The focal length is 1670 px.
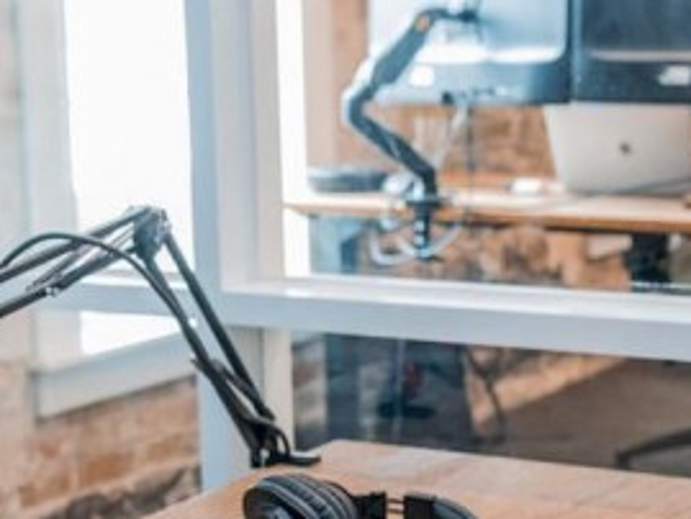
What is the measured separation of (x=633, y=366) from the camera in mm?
2874

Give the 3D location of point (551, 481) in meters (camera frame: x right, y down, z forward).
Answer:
(0.21, 0.23, 1.73)

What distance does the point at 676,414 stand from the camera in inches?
149

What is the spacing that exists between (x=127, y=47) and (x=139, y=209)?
1.01 meters

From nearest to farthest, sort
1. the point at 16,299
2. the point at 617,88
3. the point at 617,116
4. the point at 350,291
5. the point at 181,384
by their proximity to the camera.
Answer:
1. the point at 16,299
2. the point at 350,291
3. the point at 181,384
4. the point at 617,88
5. the point at 617,116

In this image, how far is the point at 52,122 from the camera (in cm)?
281

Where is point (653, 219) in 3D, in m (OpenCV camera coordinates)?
(0.65, -0.08, 3.56)

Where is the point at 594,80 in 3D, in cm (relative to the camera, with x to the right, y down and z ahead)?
(48, -34, 327)

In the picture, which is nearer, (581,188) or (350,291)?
(350,291)

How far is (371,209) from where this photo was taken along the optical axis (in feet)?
10.9

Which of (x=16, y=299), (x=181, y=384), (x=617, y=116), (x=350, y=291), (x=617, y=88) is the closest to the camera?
(x=16, y=299)

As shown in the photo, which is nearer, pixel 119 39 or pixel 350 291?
pixel 350 291

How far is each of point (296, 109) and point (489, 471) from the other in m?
1.09

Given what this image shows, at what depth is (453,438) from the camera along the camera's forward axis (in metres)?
3.11

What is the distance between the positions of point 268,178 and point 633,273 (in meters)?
1.23

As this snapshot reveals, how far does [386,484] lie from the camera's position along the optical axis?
1.73 metres

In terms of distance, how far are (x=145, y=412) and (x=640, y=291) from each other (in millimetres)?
970

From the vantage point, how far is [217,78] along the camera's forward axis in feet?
6.96

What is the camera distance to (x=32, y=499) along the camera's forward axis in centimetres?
292

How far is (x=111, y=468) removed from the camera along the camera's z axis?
9.41 feet

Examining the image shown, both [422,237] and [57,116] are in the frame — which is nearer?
[57,116]

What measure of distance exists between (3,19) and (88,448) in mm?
749

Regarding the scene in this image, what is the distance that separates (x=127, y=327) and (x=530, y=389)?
887 mm
